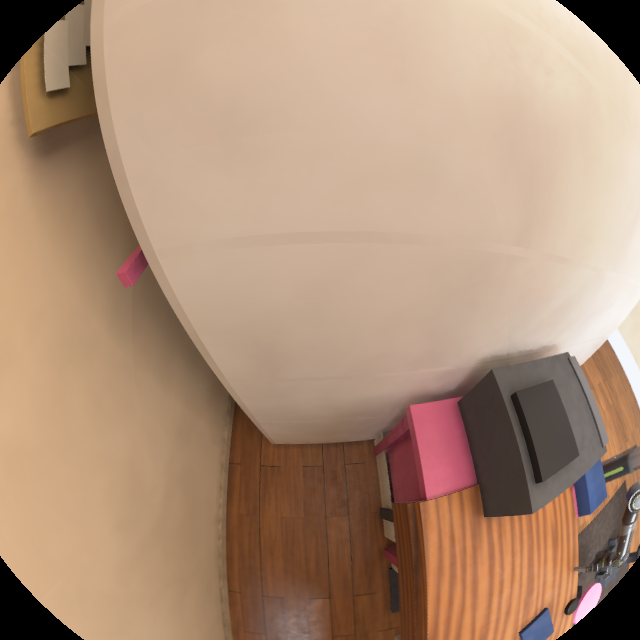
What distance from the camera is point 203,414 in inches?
42.79

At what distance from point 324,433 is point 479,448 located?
2.599 feet

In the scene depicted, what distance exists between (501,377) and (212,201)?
826mm

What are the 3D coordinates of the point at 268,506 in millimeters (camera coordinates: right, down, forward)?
(-303, 1098, 1091)

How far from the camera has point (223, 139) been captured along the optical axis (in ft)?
0.736

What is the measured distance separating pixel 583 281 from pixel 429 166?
687 mm

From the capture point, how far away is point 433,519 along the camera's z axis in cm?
49.7

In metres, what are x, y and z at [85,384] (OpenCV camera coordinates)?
(-0.606, 0.167, 0.391)

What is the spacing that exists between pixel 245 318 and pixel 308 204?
0.883ft

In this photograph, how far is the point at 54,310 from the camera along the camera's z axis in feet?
1.001

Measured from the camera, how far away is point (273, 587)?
0.722m

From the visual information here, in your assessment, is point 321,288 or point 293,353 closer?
point 321,288

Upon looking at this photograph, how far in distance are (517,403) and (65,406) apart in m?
1.172

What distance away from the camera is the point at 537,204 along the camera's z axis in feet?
0.900

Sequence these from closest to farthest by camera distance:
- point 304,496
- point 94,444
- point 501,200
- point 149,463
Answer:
point 501,200 < point 94,444 < point 149,463 < point 304,496

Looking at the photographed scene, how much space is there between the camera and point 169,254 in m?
0.345

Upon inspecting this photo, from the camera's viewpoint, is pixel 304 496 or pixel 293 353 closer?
pixel 293 353

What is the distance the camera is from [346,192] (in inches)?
11.60

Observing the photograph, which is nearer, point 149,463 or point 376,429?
point 149,463

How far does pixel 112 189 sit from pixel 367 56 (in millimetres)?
753

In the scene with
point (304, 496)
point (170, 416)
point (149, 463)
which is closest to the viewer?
point (149, 463)

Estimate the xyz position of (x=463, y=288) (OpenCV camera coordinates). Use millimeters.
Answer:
(299, -66, 435)

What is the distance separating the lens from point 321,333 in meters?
0.524
